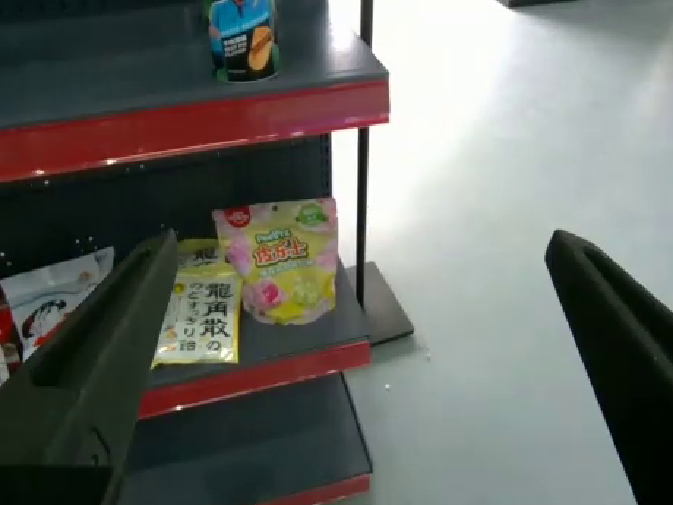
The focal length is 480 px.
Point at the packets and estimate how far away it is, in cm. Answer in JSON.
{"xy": [274, 264], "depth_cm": 70.1}
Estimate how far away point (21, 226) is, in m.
0.799
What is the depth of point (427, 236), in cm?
174.4
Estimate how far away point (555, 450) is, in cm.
121.5
